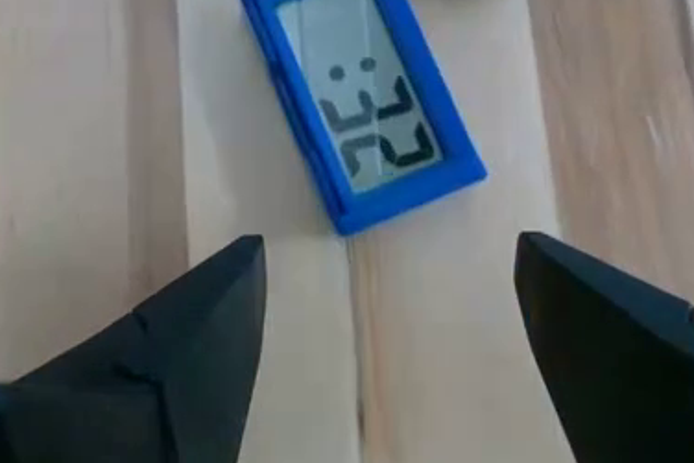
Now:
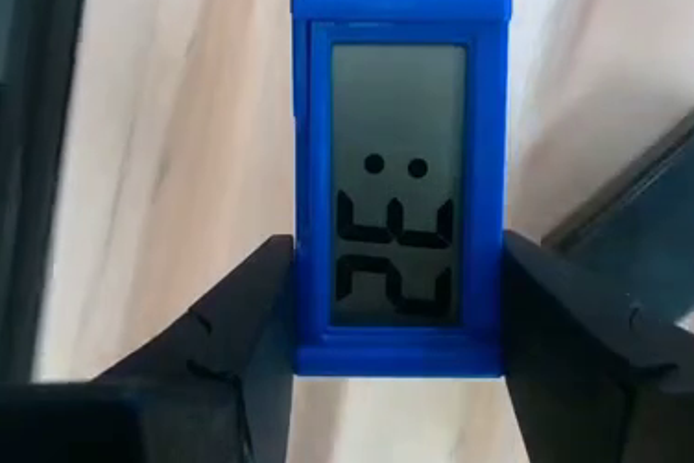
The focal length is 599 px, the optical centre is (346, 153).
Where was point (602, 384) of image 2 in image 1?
on the gripper
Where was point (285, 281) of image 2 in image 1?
on the gripper
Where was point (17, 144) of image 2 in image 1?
out of view
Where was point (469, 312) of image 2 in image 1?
moved
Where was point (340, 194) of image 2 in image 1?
moved
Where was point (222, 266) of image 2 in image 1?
out of view
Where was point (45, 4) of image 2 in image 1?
out of view
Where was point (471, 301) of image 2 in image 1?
moved
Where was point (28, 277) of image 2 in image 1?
out of view
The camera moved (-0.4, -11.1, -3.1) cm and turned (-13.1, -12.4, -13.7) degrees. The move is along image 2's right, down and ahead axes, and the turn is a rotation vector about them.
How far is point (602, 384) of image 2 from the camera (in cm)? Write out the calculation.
Match in image 1: it moves with the camera, so can't triangulate
Depth by eye: about 6.4 cm
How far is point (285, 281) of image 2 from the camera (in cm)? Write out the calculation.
Match in image 1: it moves with the camera, so can't triangulate
Depth by eye: about 8.3 cm
